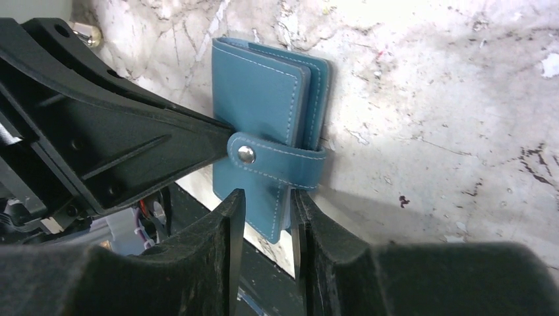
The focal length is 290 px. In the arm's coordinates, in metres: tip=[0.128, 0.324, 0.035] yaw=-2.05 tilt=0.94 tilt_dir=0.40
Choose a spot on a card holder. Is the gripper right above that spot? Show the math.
Card holder: pixel (270, 81)
Going straight down, the gripper lands at: (274, 192)
Gap right in the picture ≈ 0.000 m
Gap up in the picture ≈ 0.057 m
Picture right, in the arm's axes = (cos(yaw), sin(yaw)) = (cos(-2.05), sin(-2.05)) = (-0.461, -0.887)
Picture up, in the arm's axes = (-sin(yaw), cos(yaw)) = (0.887, -0.461)
Move = gap right × picture right + gap up × picture up = 0.000 × (-0.461, -0.887) + 0.057 × (0.887, -0.461) = (0.051, -0.026) m
New position = tip + move = (0.128, 0.324) + (0.051, -0.026) = (0.179, 0.298) m
Length of the move = √(0.051² + (-0.026)²) = 0.057 m
Lined up (within 0.02 m)? 0.057 ≥ 0.02, so no
